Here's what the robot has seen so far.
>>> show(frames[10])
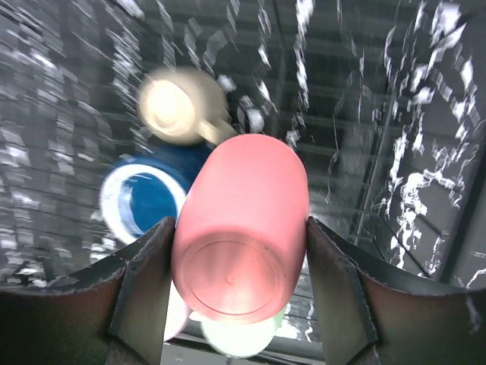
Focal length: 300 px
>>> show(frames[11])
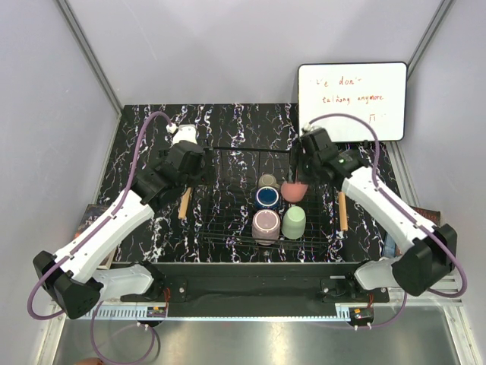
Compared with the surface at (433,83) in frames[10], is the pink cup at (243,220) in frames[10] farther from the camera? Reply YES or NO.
NO
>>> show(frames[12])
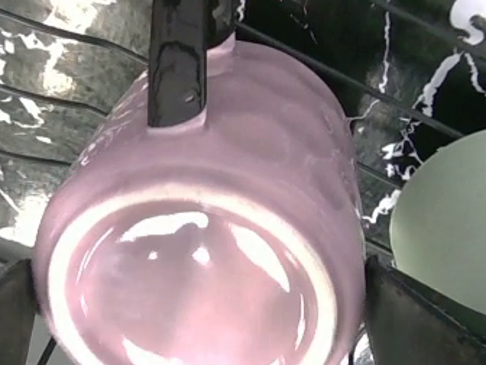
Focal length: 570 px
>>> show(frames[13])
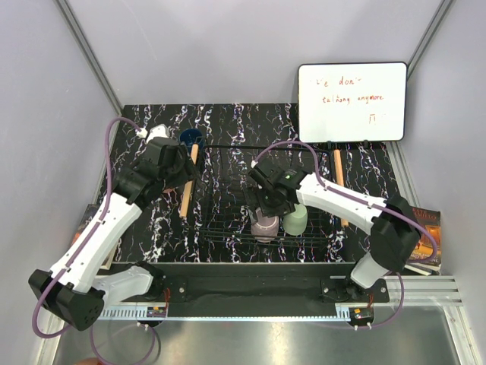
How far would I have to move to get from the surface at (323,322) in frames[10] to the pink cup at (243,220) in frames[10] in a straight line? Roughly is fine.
5 cm
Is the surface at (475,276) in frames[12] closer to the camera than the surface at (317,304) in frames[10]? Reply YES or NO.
NO
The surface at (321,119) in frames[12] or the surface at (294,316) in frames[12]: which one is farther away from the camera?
the surface at (321,119) in frames[12]
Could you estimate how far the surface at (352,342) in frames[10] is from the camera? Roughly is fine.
8 cm
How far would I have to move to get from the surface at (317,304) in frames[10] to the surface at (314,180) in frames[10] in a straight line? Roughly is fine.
20 cm
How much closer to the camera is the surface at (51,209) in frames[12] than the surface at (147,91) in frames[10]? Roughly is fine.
11 cm
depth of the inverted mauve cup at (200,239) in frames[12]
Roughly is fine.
12 cm
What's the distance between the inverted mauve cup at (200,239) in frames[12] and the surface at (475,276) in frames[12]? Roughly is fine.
7 cm
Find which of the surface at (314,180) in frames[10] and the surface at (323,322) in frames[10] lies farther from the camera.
the surface at (314,180) in frames[10]
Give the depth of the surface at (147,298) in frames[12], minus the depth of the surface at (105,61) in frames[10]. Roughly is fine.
-19 cm
